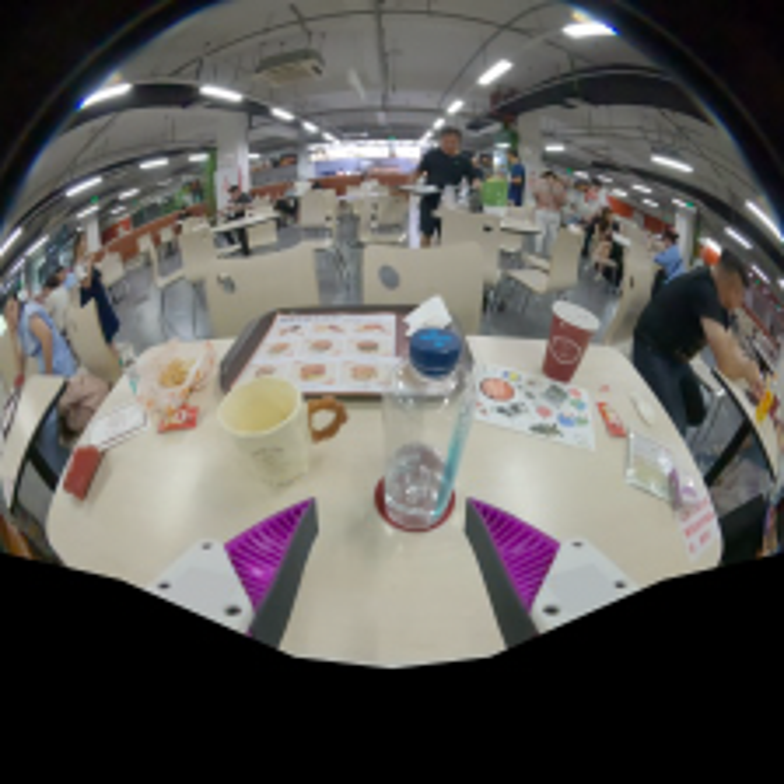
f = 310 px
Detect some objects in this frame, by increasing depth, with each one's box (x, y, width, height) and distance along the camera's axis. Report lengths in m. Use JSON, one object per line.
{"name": "clear plastic bottle", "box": [382, 329, 94, 203], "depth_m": 0.174}
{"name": "crumpled plastic bag", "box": [136, 340, 81, 80], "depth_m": 0.383}
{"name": "red packet", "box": [158, 406, 42, 28], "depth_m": 0.396}
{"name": "red packet", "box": [598, 402, 28, 36], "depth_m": 0.420}
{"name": "red paper cup", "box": [542, 301, 56, 81], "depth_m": 0.426}
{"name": "colorful sticker sheet", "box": [476, 364, 119, 88], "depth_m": 0.460}
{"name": "colorful sticker sheet", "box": [238, 315, 161, 81], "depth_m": 0.534}
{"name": "brown serving tray", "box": [220, 304, 196, 95], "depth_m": 0.564}
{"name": "white crumpled tissue", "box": [402, 298, 50, 38], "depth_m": 0.594}
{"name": "beige chair", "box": [364, 242, 119, 94], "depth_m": 0.735}
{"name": "beige chair", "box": [206, 245, 112, 95], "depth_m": 0.752}
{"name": "beige chair", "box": [602, 252, 52, 105], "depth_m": 1.006}
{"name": "beige chair", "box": [497, 231, 84, 81], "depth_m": 1.651}
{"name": "beige chair", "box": [248, 220, 28, 28], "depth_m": 2.701}

